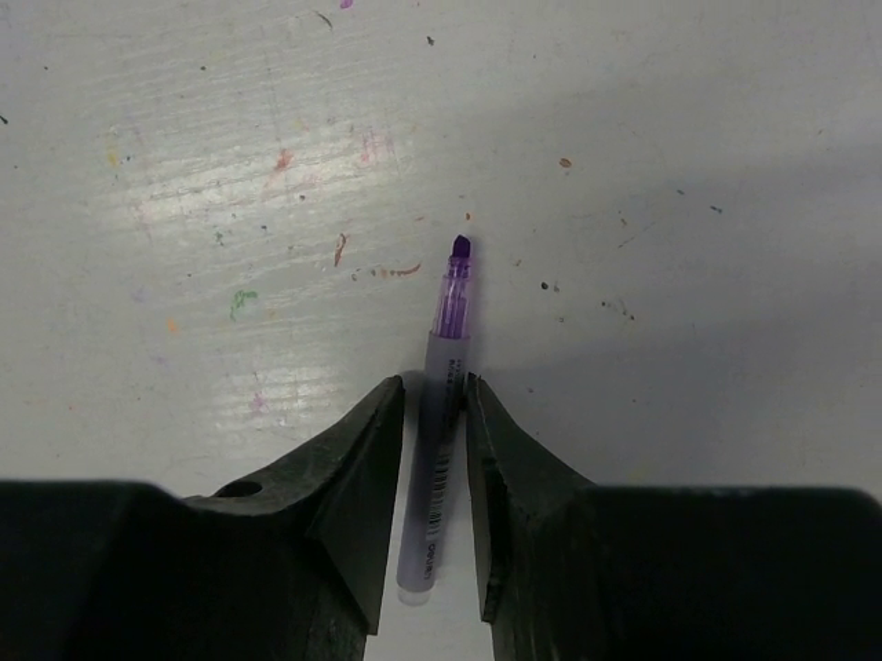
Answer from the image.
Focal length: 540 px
Locate the slim translucent purple pen with one point. Not visible? Then just say "can't see it". (x=445, y=344)
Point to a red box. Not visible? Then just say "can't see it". can't see it
